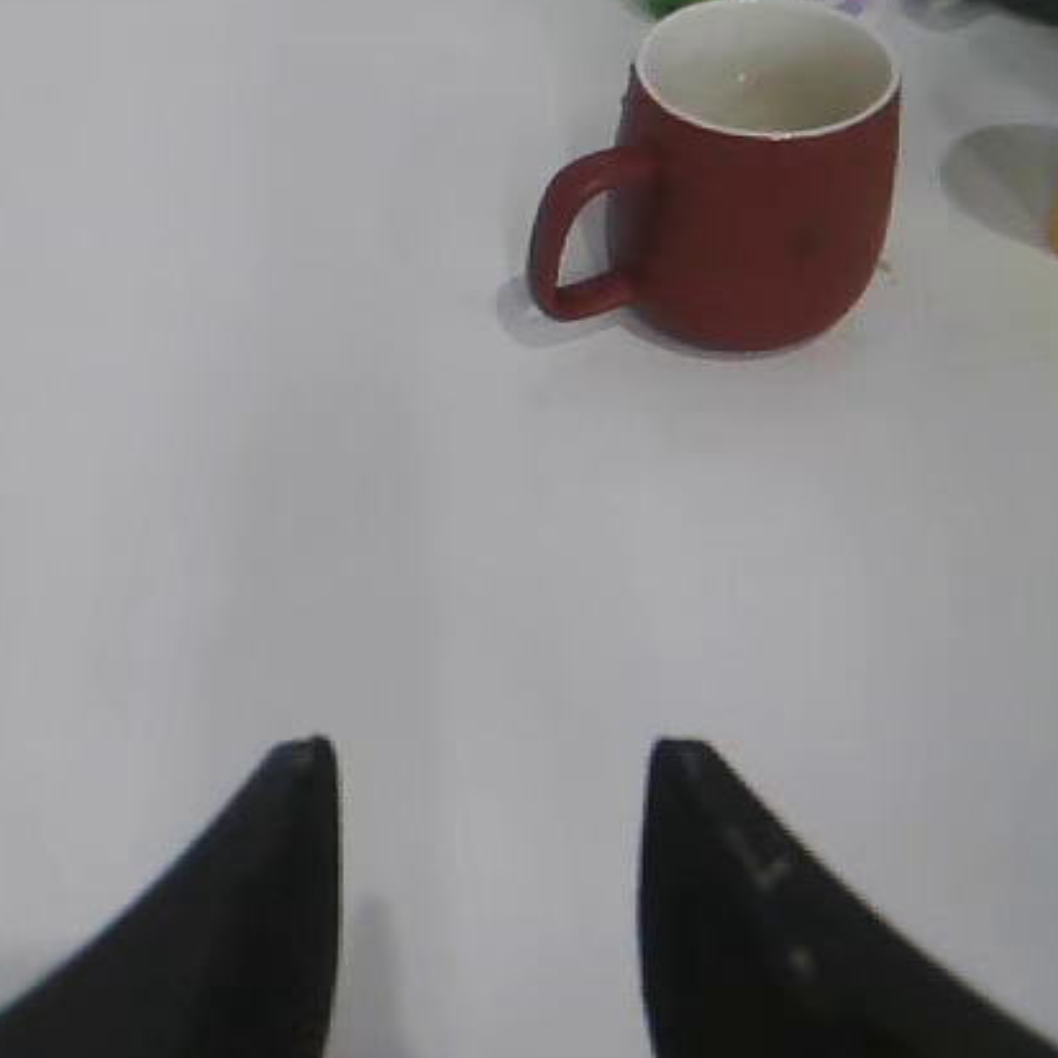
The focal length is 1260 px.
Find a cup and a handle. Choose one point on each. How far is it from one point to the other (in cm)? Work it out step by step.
Cup: pixel (749, 165), depth: about 35.7 cm
Handle: pixel (595, 175), depth: about 37.7 cm
Difference across the image: about 4.1 cm
Depth difference = 37.7 - 35.7 = 2.0 cm
Distance = sqrt(difference across the image^2 + depth difference^2) = sqrt(4.1^2 + 2.0^2) = 4.6 cm
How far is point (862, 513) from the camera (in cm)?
36.5
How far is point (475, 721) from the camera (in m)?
0.324
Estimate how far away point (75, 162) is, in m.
0.507
